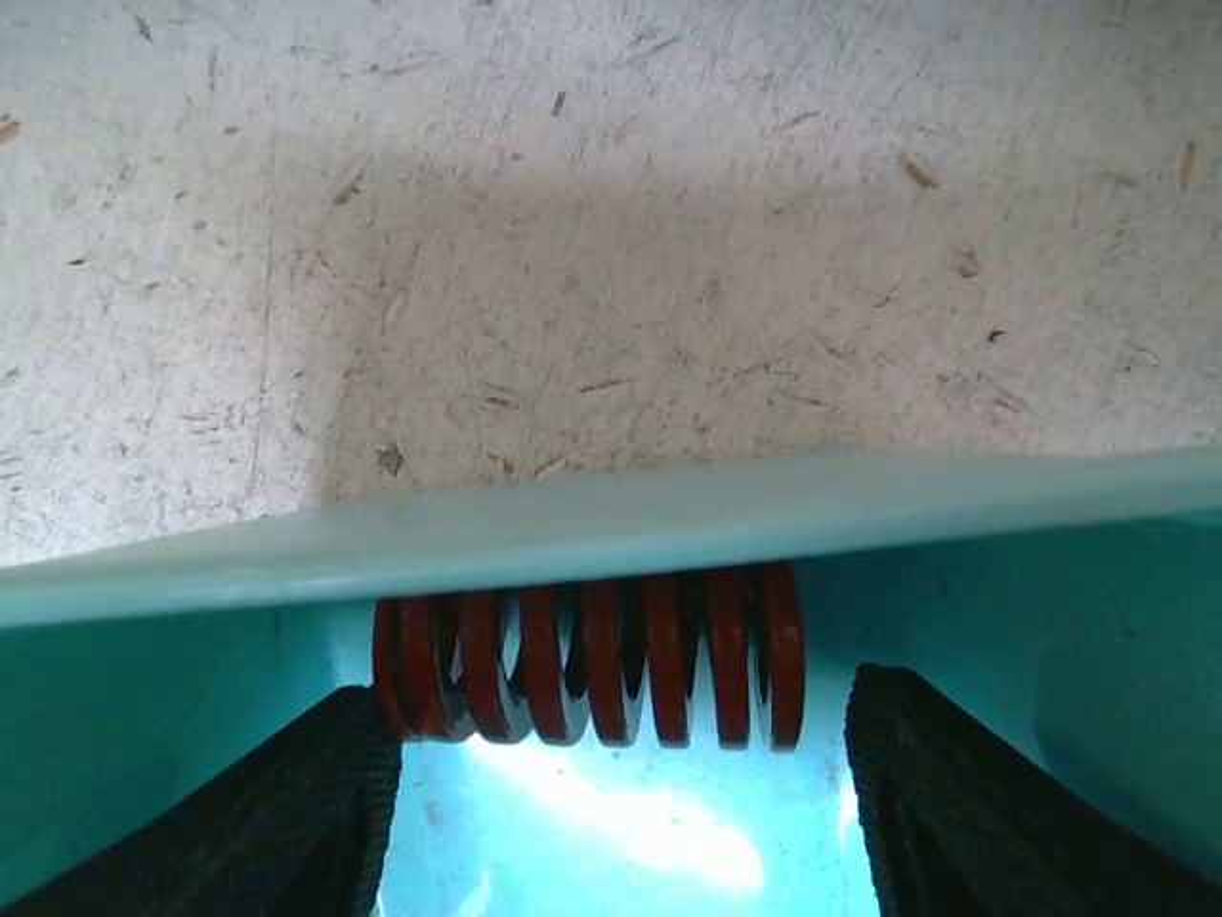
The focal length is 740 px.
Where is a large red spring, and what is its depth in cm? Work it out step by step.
Position in the image: (592, 640)
Endpoints: (373, 657), (804, 657)
Span in the image = 804 - 373 = 431 px
Actual span ≈ 5.3 cm
Distance = focal length * actual span / span in the image = 740 * 5.3 / 431 = 9.1 cm
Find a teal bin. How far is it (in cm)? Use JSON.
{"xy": [506, 831], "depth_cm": 12.1}
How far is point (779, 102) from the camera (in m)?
0.108
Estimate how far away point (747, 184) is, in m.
0.109
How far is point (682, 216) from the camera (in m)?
0.110
